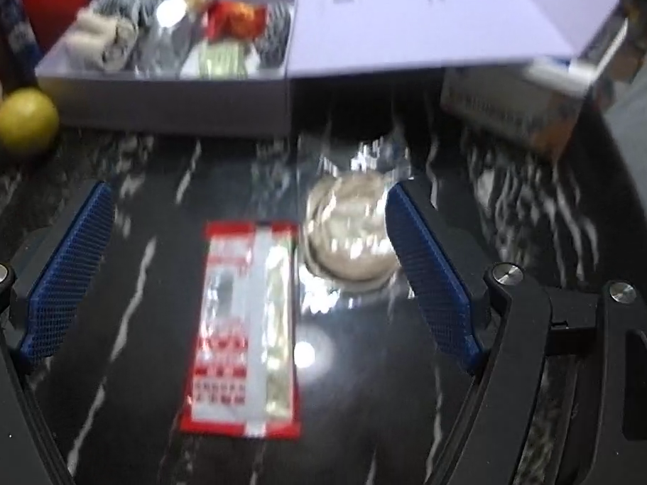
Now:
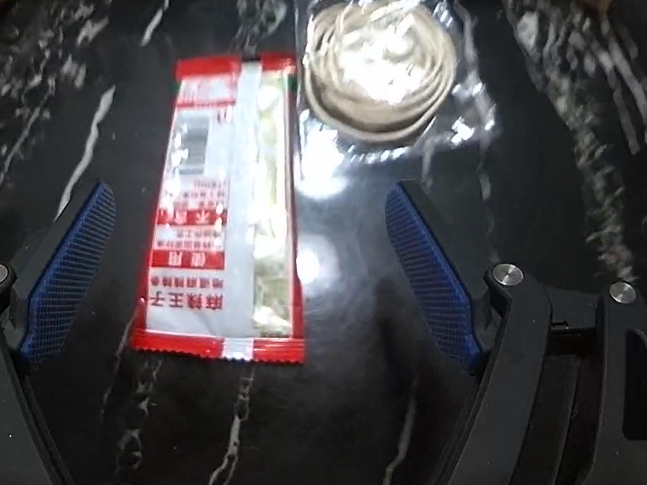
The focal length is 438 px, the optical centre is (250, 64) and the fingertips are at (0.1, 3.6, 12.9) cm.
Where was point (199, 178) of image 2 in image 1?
[227, 317]
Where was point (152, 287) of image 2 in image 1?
[195, 390]
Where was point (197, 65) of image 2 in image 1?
[221, 227]
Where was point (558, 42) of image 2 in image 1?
[510, 195]
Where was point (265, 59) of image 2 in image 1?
[274, 224]
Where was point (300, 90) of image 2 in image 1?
[300, 250]
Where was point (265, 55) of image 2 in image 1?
[274, 221]
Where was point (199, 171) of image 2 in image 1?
[227, 312]
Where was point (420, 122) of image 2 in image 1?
[386, 276]
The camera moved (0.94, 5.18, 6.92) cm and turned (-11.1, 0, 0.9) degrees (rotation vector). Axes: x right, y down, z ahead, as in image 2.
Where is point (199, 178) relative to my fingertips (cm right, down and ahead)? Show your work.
Same point in image 1: (227, 317)
Lens distortion: too large to triangulate
Depth by eye ≈ 16.9 cm
Right of the camera ≈ -2.0 cm
Down from the camera ≈ 4.6 cm
From the fingertips = (right, down, depth) - fingertips = (-2.0, 4.6, 16.9) - (0.1, 3.6, 12.9) = (-2.1, 1.0, 4.0) cm
Between the fingers? no
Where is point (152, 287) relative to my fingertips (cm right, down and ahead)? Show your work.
Same point in image 1: (195, 390)
Lens distortion: noticeable, but triangulation still works here
Without the rotation = (195, 390) rotated by (11.1, 0, -0.9) degrees = (205, 274)
Shift in x = 205 - 152 = 53 px
Pixels from centre = 205 - 250 = -45 px
Depth = (focal length * move right - pixels from centre * move ahead) / shift = (438 * 0.94 - (-45) * 6.92) / 53 = (411.72 - (-311.4)) / 53 = 723.12 / 53 = 13.6 cm
Right of the camera ≈ -3.4 cm
Down from the camera ≈ 7.8 cm
From the fingertips = (right, down, depth) - fingertips = (-3.4, 7.8, 13.6) - (0.1, 3.6, 12.9) = (-3.5, 4.2, 0.7) cm
Between the fingers? no
